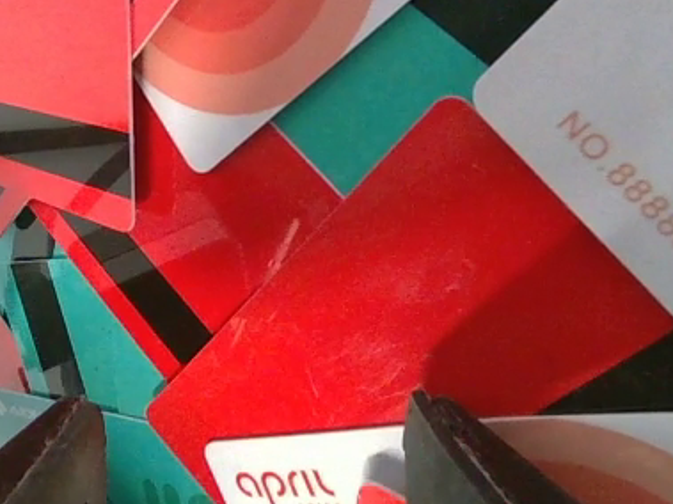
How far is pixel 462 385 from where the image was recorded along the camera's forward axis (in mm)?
94

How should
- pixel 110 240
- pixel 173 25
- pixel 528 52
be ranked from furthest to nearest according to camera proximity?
pixel 110 240
pixel 173 25
pixel 528 52

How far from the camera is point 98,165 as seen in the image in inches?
4.54

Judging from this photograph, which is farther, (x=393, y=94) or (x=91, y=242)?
(x=91, y=242)

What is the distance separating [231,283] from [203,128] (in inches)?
0.99

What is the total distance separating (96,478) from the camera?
97 millimetres

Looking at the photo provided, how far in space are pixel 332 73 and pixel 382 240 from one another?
22mm

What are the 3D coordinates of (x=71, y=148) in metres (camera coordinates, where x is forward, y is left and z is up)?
(0.117, 0.047, 0.018)

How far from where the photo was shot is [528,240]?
0.269ft

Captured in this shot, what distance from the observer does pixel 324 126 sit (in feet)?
0.299

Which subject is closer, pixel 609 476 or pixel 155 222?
pixel 609 476

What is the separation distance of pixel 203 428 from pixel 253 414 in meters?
0.014

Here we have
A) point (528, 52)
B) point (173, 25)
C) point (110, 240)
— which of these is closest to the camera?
point (528, 52)

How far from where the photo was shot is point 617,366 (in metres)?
0.082

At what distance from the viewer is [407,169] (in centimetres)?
8.6

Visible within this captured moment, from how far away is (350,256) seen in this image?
95mm

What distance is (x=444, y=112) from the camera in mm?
82

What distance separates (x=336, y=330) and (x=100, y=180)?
0.163 feet

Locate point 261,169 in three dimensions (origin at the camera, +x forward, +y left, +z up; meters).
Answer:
(0.099, 0.011, 0.012)

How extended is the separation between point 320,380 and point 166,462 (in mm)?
48

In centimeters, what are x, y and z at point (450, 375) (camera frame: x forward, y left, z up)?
(9.4, -1.4, -1.6)

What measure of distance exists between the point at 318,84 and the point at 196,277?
4.1 centimetres

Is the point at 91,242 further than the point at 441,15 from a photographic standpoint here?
Yes
